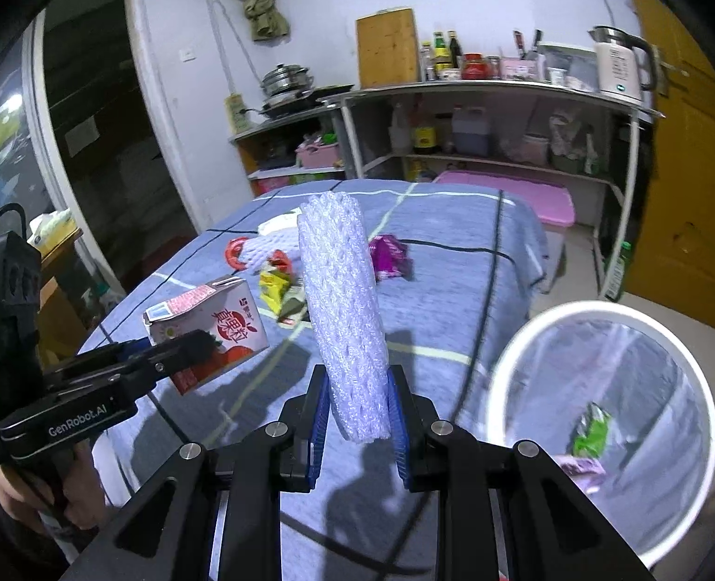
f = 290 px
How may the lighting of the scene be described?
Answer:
Indoor lighting with visible shadows
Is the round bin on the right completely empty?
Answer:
No, the round bin contains some wrappers.
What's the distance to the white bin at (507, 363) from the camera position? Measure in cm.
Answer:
18.7 cm.
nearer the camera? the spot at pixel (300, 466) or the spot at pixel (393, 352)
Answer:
The spot at pixel (300, 466).
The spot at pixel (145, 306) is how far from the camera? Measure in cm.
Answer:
37.5 cm.
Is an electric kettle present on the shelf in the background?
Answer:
Yes, an electric kettle stands on the shelf in the background.
